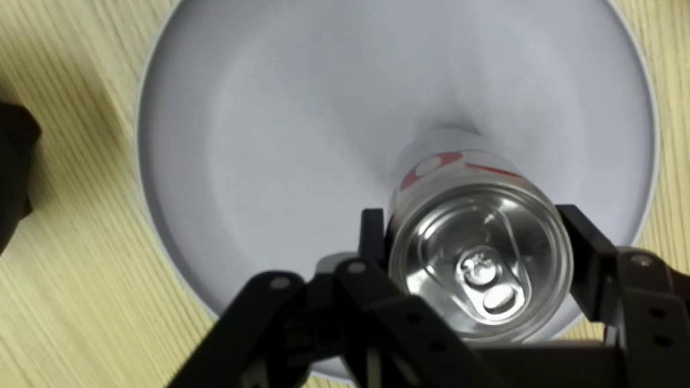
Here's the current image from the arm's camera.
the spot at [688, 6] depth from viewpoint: 217 millimetres
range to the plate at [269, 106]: 256 millimetres
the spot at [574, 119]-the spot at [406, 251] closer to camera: the spot at [406, 251]
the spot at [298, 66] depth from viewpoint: 247 millimetres
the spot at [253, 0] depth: 234 millimetres
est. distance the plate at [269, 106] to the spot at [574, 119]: 156 millimetres
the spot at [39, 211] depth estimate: 300 millimetres
